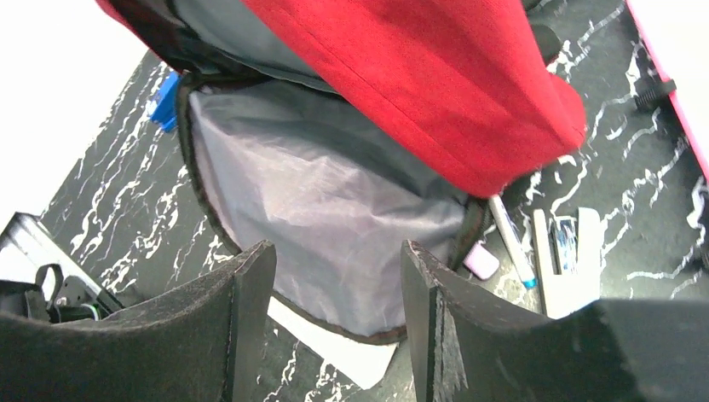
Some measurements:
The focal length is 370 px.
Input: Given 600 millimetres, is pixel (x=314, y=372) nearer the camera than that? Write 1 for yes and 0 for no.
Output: 1
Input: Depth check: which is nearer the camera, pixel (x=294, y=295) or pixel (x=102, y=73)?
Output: pixel (x=294, y=295)
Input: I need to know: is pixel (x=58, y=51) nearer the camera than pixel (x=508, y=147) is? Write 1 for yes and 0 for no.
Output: 0
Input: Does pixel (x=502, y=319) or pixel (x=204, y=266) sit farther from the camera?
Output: pixel (x=204, y=266)
